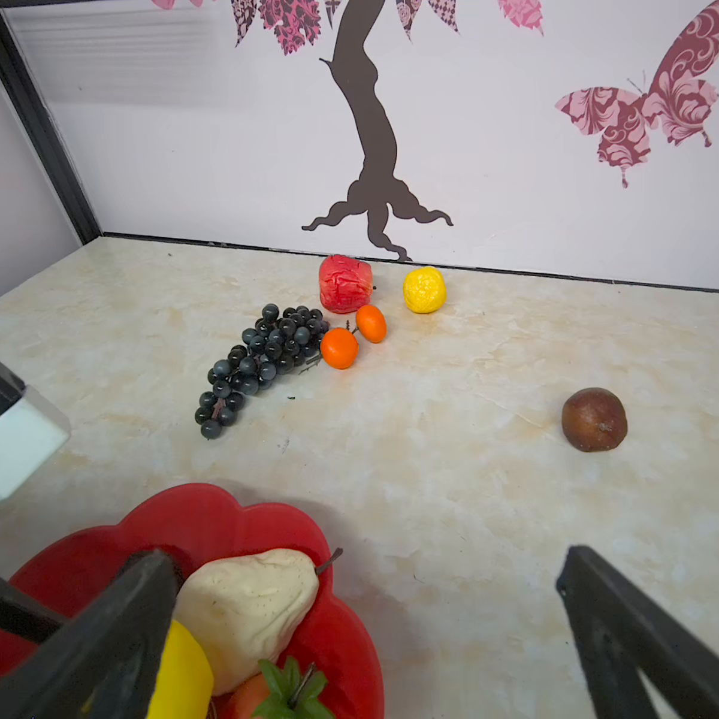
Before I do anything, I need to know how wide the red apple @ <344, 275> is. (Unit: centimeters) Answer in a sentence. A gripper closing on the red apple @ <344, 275> needs an opening of about 6.7 cm.
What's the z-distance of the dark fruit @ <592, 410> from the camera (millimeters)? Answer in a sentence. In this image, the depth of the dark fruit @ <592, 410> is roughly 341 mm.
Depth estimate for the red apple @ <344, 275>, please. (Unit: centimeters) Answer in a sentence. From the viewpoint of this photo, the red apple @ <344, 275> is 49.8 cm away.
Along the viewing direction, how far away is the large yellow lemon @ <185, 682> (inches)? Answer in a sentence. From the viewpoint of this photo, the large yellow lemon @ <185, 682> is 7.1 in away.
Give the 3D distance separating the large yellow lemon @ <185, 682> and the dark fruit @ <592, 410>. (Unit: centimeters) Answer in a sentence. In the real scene, the large yellow lemon @ <185, 682> and the dark fruit @ <592, 410> are separated by 32.9 cm, point to point.
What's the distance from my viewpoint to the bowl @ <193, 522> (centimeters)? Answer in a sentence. The bowl @ <193, 522> lies at roughly 29.5 cm from the camera.
